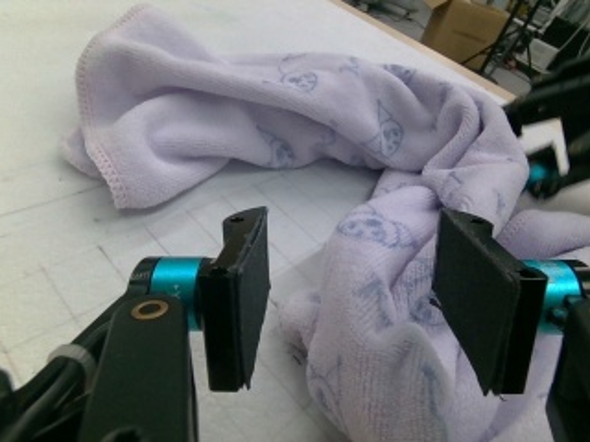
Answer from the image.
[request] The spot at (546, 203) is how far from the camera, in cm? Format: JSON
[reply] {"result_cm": 26.6}
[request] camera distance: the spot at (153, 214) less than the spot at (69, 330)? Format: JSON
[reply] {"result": false}
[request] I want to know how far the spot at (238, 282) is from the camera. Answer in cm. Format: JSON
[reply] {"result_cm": 7.2}
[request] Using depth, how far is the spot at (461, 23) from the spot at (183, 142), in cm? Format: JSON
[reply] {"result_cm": 274.4}
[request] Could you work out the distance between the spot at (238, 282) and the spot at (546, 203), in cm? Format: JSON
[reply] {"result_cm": 26.8}
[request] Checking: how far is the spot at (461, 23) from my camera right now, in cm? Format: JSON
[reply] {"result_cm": 240.7}
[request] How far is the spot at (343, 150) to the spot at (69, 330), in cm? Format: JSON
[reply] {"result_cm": 15.6}
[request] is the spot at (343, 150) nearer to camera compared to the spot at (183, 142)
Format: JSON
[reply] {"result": false}
